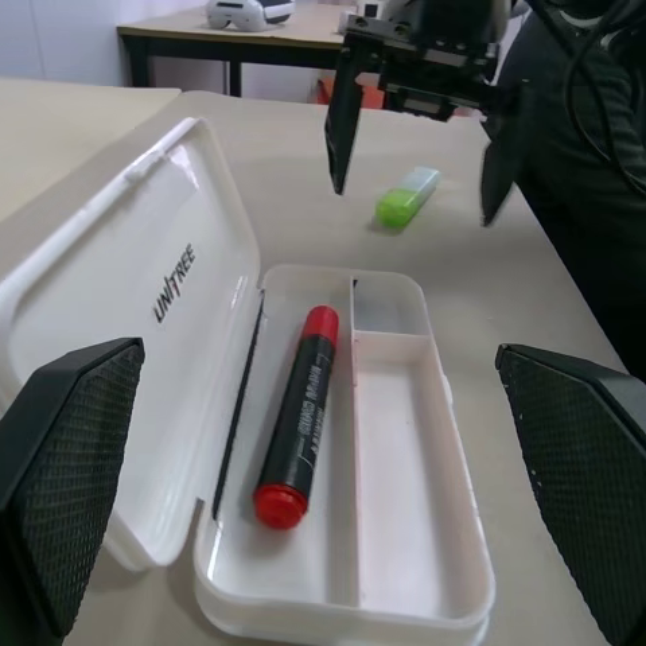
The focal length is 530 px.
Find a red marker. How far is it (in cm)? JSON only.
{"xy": [283, 487], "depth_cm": 17.5}
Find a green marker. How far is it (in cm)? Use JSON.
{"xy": [400, 202], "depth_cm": 39.7}
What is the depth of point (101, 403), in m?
0.081
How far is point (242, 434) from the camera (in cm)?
21.4
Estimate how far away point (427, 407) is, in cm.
23.1
